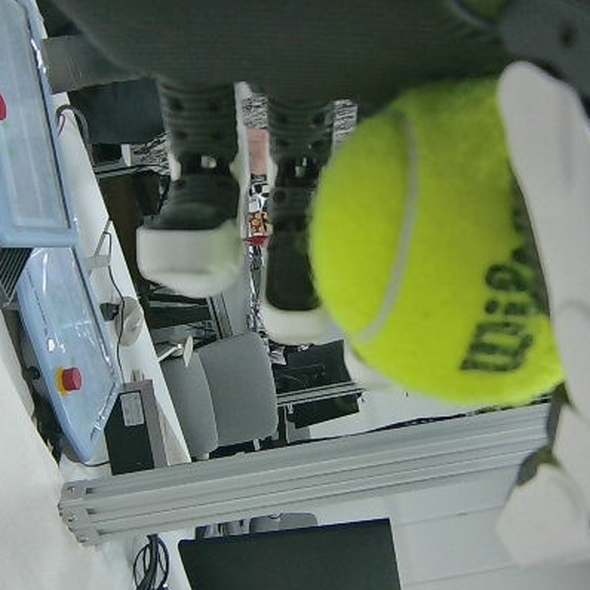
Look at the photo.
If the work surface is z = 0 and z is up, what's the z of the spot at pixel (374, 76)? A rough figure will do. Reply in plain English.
Its height is 305 millimeters.

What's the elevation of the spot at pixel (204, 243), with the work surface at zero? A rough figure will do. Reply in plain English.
Its height is 267 millimeters.

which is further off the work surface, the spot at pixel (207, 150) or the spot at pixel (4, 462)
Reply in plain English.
It's the spot at pixel (207, 150).

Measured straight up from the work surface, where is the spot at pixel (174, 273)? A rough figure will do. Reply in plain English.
It's 259 millimeters up.

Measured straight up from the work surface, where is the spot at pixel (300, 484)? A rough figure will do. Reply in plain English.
It's 238 millimeters up.

